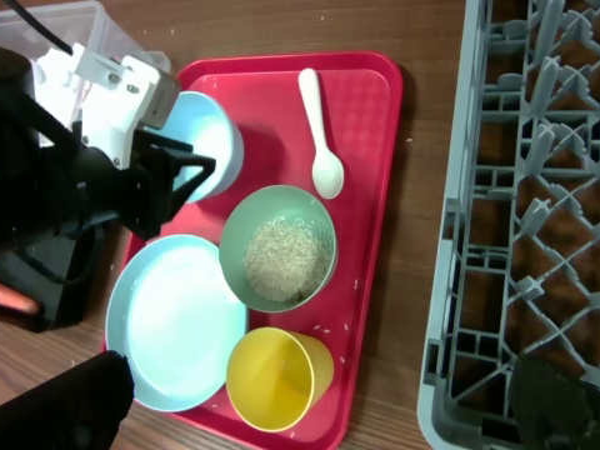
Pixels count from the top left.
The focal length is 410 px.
Question: How much distance separates the camera from the spot at [469, 279] in millimeters?
Answer: 345 millimetres

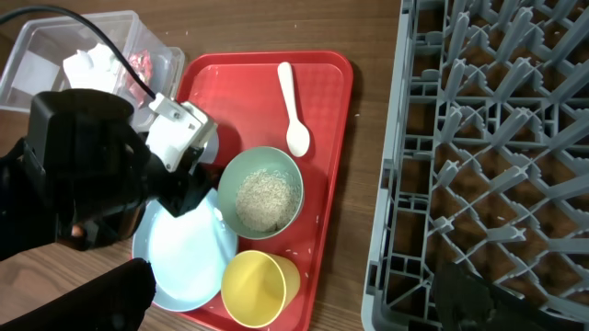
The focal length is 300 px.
Question: How much distance separates the camera from the spot at [314, 147] in millimeters?
Answer: 415 millimetres

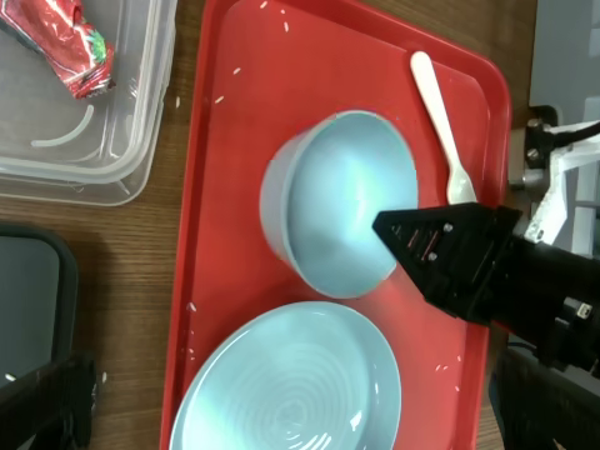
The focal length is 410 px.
Question: How much distance separates the camera from the spot at [55, 45] in millimeters?
Answer: 203 millimetres

